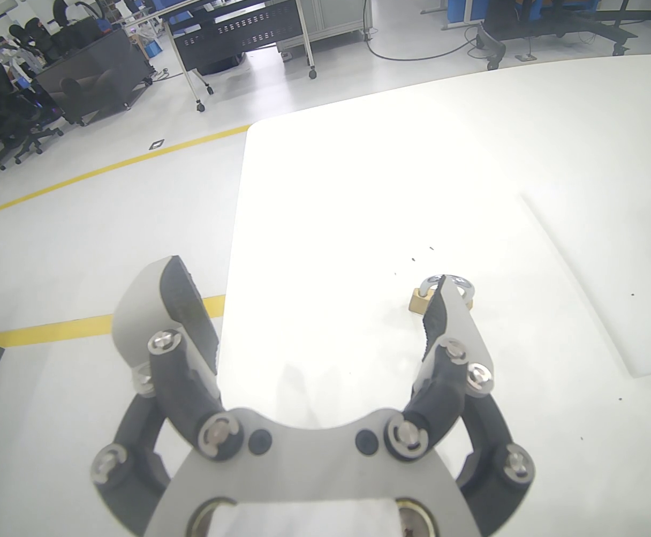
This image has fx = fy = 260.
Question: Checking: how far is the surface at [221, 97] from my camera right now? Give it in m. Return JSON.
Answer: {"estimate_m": 2.283}

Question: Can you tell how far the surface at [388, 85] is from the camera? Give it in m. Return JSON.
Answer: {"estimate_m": 1.806}

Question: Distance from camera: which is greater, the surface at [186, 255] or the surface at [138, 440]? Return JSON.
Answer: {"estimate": "surface at [186, 255]"}

